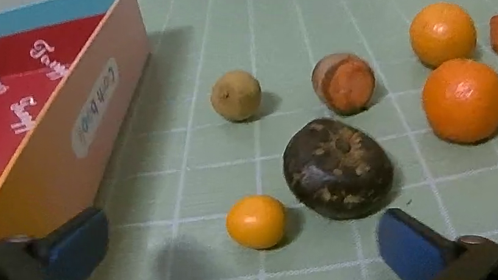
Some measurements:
How much distance separates the camera from the small kumquat?
16.3cm
The small kumquat less wide than 1cm?
No
Not the pixel distance, the real one: how far is the small kumquat at pixel (255, 221) from the box at pixel (99, 122)?
10.7cm
